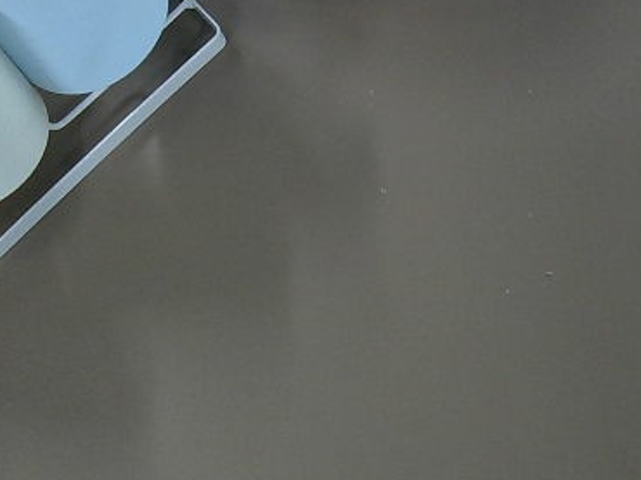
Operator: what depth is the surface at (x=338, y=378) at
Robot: 39.1cm
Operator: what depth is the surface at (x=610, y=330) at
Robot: 38.0cm
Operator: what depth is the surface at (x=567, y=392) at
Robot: 37.8cm
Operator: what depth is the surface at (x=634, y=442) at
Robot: 37.1cm
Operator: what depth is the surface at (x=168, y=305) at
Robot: 40.7cm
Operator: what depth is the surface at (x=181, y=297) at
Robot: 40.7cm
